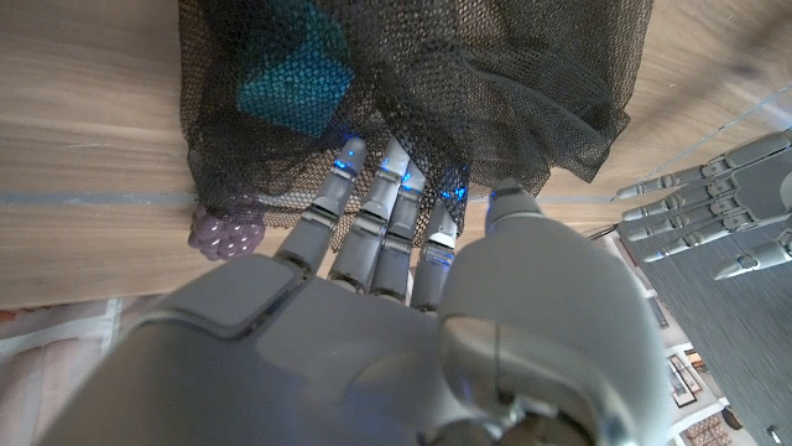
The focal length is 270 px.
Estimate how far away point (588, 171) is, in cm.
35.7
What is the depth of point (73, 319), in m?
0.42
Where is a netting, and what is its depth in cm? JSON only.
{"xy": [493, 79], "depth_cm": 24.7}
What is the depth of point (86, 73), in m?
0.18
